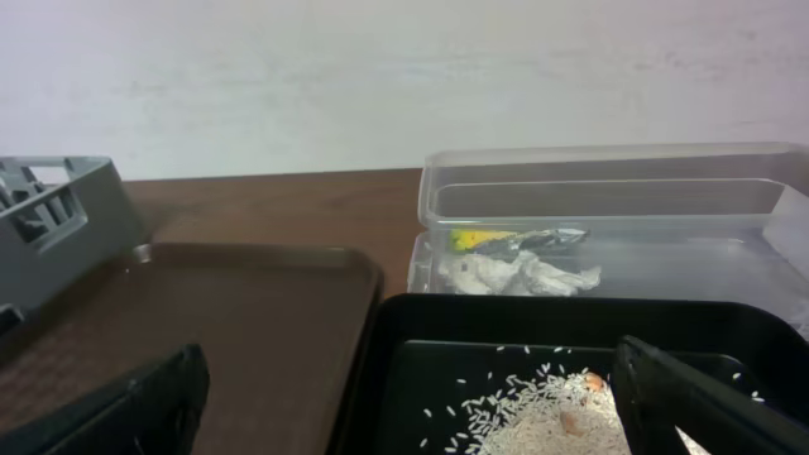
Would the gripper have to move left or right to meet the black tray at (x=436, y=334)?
right

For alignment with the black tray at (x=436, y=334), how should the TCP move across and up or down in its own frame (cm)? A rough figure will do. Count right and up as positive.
3, -14

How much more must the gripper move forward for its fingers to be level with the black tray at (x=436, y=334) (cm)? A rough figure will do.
18

